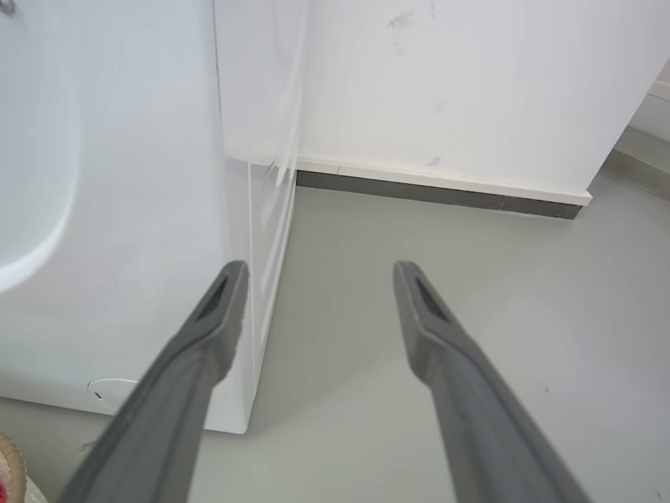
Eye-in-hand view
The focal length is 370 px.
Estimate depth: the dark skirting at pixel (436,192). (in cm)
approximately 89.5 cm
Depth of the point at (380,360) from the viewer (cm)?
approximately 57.0 cm
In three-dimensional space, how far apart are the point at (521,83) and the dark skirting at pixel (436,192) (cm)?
approximately 27.8 cm
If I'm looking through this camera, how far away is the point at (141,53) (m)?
approximately 0.151 m
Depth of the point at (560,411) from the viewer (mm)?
approximately 541 mm
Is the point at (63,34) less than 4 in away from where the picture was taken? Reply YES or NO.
NO
